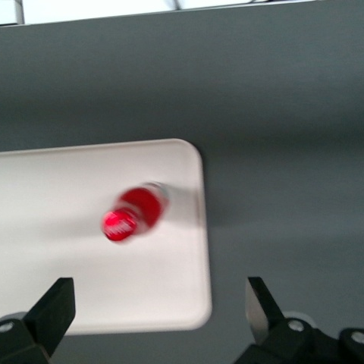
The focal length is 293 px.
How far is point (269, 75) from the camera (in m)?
0.399
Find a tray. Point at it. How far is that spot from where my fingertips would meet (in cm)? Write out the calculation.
Where the fingertips would meet: at (157, 282), depth ≈ 15.5 cm
Tray: at (20, 227), depth ≈ 42.0 cm
Forward = object depth - fingertip depth = 42.0 - 15.5 = 26.5 cm
Right of the fingertips ≈ -21.5 cm
Down from the fingertips ≈ 1.3 cm
Distance = √(forward² + right² + down²) = √(26.5² + (-21.5)² + 1.3²) = 34.1 cm
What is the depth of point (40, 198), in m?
0.417
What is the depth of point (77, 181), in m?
0.414
